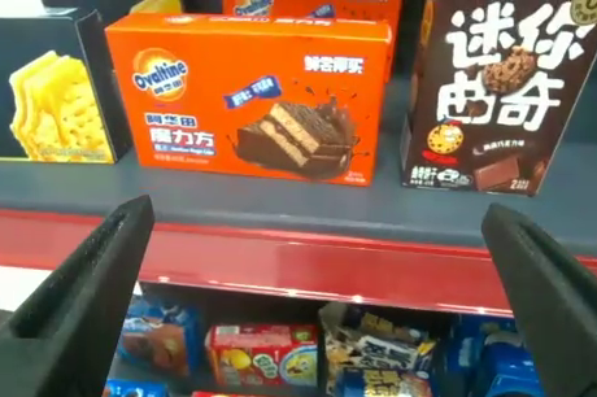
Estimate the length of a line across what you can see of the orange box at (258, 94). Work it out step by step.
Physical size ≈ 17.1 cm
Edge pixels: (120, 82), (379, 105)
Apparent size = sqrt((379 - 120)^2 + (105 - 82)^2) = 260 px
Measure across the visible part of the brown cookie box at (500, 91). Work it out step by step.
Physical size ≈ 9.4 cm
Edge pixels: (413, 85), (577, 98)
Apparent size = sqrt((577 - 413)^2 + (98 - 85)^2) = 165 px
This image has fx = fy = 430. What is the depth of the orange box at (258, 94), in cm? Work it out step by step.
Depth = focal length * physical size / apparent size = 430 * 17.1 / 260 = 28.3 cm
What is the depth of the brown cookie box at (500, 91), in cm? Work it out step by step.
Depth = focal length * physical size / apparent size = 430 * 9.4 / 165 = 24.5 cm
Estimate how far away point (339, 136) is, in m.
0.278
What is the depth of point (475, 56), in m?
0.240
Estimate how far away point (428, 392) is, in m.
0.469
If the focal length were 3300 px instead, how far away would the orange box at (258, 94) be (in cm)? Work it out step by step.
Depth = focal length * physical size / apparent size = 3300 * 17.1 / 260 = 217.0 cm
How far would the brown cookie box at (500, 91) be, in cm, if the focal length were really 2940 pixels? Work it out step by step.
Depth = focal length * physical size / apparent size = 2940 * 9.4 / 165 = 167.5 cm
